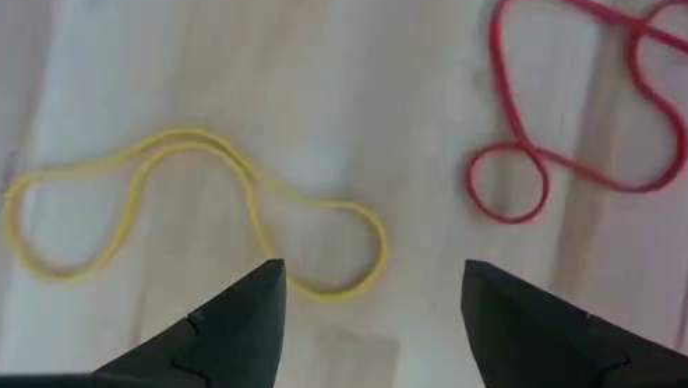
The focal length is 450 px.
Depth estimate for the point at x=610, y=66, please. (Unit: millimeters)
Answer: ~151 mm
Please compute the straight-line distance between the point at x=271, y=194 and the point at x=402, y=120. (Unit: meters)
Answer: ~0.05 m
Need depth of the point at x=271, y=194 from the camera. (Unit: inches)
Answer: ~6 in
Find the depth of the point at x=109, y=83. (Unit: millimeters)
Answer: ~155 mm
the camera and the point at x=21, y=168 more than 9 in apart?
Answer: no
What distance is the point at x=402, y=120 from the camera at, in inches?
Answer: ~6 in
